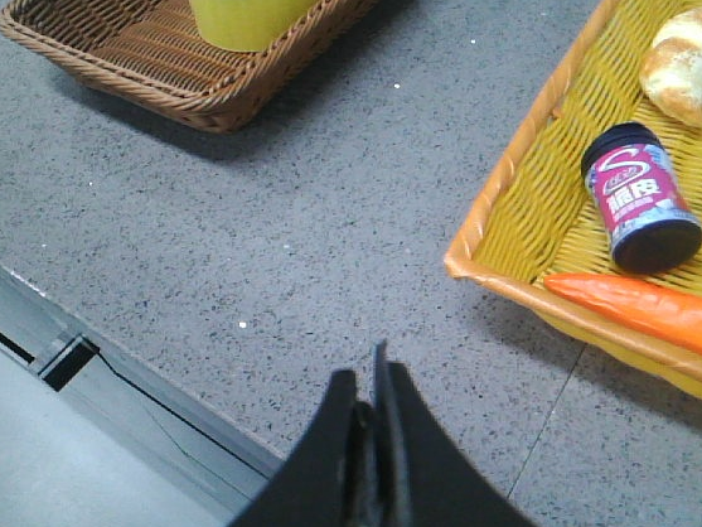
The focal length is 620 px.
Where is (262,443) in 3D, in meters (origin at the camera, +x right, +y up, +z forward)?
(-0.046, -0.094, 0.331)

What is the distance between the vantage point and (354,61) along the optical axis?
523mm

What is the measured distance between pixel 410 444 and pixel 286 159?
0.393 m

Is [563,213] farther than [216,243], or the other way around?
[216,243]

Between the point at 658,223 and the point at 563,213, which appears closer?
the point at 658,223

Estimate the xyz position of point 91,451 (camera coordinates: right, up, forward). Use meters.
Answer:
(-0.514, -0.372, 1.258)

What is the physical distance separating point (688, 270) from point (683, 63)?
0.144 metres

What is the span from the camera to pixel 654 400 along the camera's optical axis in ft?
1.063

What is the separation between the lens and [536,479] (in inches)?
12.07

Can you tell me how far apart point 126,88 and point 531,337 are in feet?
1.020

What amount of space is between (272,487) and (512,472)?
0.855 feet

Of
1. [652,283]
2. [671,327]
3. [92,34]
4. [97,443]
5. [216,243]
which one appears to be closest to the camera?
[671,327]

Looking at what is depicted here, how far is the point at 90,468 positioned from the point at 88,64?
3.331 feet

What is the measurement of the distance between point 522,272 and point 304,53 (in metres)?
0.253

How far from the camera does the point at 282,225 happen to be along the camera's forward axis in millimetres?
422

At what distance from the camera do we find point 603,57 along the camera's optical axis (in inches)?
16.47

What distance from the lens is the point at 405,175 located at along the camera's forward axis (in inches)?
17.28

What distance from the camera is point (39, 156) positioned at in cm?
48.9

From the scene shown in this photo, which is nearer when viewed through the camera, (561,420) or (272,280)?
(561,420)

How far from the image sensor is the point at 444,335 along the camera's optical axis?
35.8cm

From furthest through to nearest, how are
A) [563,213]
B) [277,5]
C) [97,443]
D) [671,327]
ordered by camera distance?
[97,443] → [277,5] → [563,213] → [671,327]

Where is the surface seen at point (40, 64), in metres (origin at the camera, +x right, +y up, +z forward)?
(-0.280, 0.180, 0.565)

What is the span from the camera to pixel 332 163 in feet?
1.486
